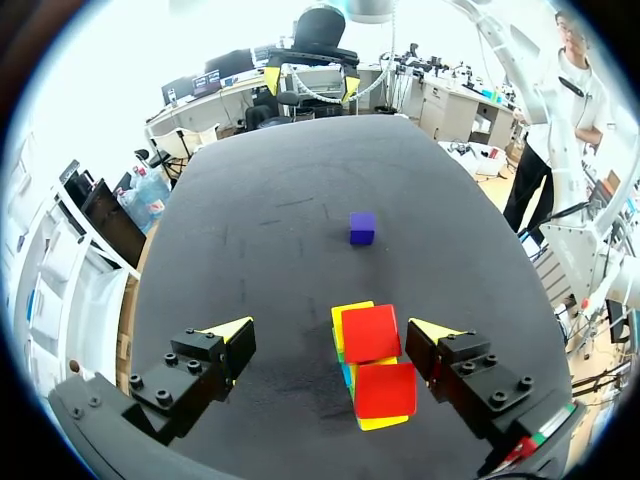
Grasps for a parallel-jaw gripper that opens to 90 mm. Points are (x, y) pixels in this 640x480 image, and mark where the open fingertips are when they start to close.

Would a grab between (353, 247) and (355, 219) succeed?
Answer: Yes

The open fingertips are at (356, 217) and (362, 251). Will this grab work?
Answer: Yes

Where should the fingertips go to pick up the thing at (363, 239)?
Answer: [[342, 233], [380, 233]]

